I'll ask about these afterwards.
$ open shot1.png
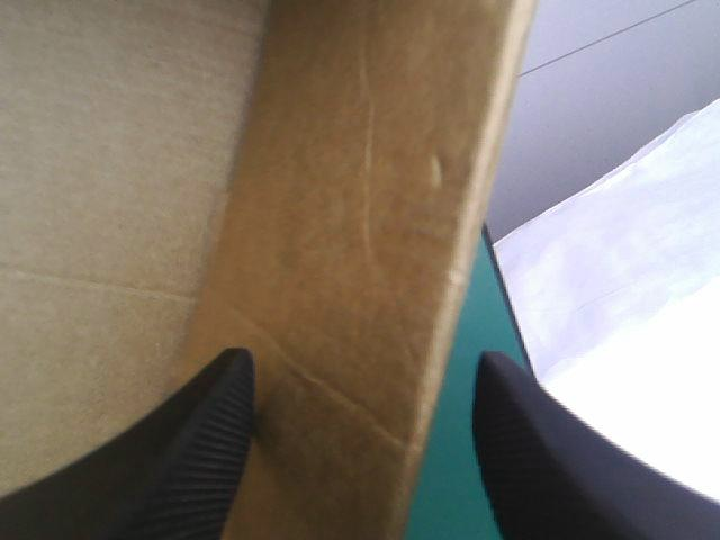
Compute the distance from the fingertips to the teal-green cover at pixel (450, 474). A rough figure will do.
About 0.12 m.
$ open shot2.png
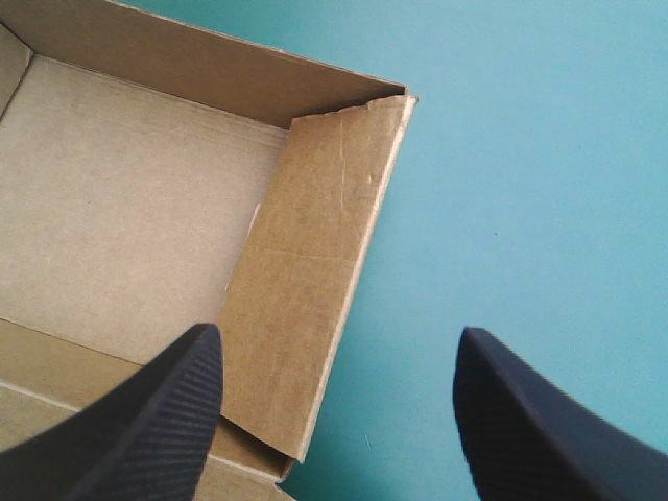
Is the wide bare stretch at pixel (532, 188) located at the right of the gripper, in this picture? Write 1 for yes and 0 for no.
1
